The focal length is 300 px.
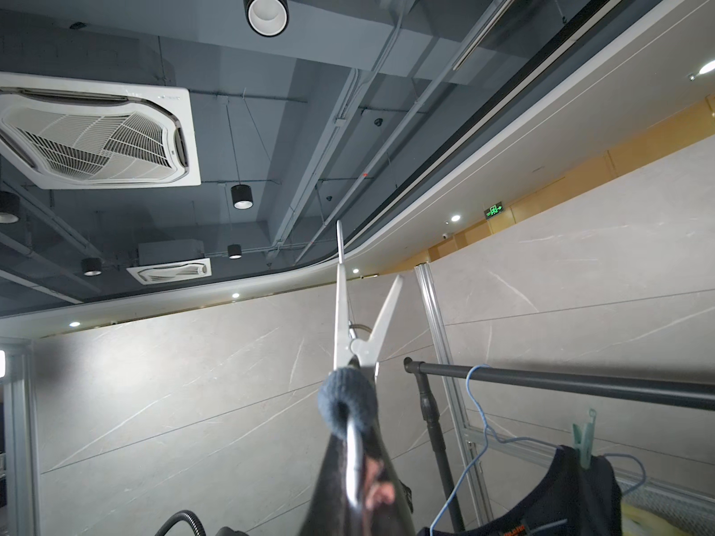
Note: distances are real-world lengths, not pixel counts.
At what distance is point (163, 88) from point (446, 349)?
1.665 meters

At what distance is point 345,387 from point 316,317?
2.624 ft

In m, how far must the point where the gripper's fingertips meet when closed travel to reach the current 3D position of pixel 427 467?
0.971

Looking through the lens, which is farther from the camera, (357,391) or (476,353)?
(476,353)

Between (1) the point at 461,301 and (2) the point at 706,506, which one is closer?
(2) the point at 706,506

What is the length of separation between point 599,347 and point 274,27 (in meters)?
1.921

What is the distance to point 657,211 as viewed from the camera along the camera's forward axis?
48.6 cm

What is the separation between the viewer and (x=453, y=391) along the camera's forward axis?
97.0 cm

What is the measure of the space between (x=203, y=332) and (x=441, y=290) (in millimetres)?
700

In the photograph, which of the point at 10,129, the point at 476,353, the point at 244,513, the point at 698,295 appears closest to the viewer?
the point at 698,295

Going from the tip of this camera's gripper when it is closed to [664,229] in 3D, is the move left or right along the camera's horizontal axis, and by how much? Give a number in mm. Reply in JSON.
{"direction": "right", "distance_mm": 496}

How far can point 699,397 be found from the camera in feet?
0.764

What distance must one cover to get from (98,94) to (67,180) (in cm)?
64.0

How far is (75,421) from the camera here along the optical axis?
60.7 centimetres

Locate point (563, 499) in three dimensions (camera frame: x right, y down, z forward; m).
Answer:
(0.299, 0.312, 0.431)

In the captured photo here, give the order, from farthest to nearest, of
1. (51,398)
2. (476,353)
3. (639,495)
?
(476,353) > (51,398) > (639,495)

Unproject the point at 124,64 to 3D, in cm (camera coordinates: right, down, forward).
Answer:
(-112.5, -91.8, 145.7)

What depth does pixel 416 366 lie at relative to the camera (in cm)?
60.6

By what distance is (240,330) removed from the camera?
2.530 ft

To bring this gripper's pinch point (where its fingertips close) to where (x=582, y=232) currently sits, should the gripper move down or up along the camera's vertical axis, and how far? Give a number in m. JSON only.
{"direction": "up", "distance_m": 0.117}

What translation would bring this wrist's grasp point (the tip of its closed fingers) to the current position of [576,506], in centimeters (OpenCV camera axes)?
(31.4, 26.9, 33.3)

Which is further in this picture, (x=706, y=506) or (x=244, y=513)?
(x=244, y=513)

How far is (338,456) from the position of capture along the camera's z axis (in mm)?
71

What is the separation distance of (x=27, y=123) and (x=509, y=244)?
202.1 centimetres

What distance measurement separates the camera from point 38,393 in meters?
0.594

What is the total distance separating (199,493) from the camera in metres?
0.663

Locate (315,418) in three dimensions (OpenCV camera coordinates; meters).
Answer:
(-0.111, 0.374, 0.800)
